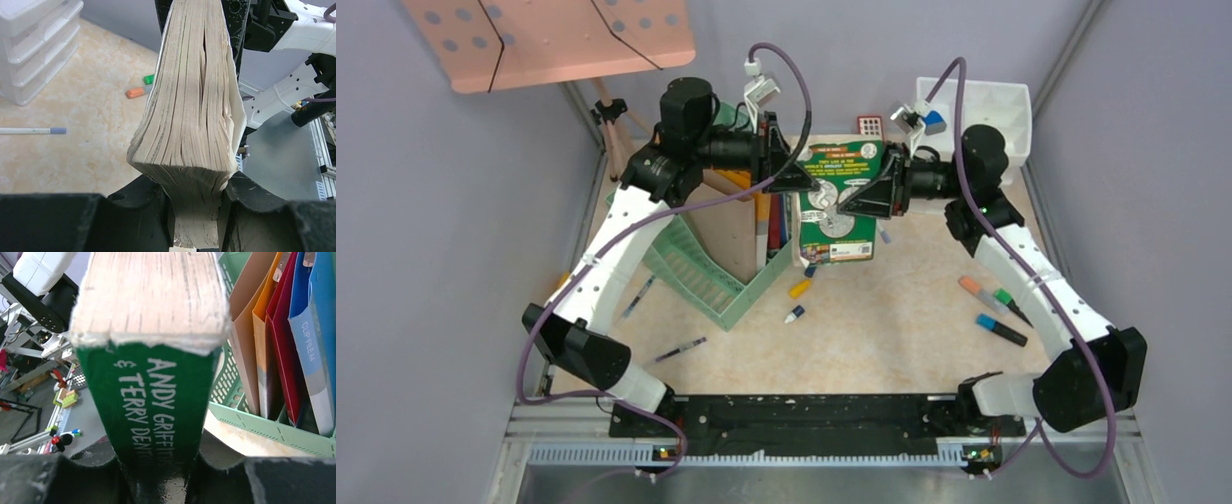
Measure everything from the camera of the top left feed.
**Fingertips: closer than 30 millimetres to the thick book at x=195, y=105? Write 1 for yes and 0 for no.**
0

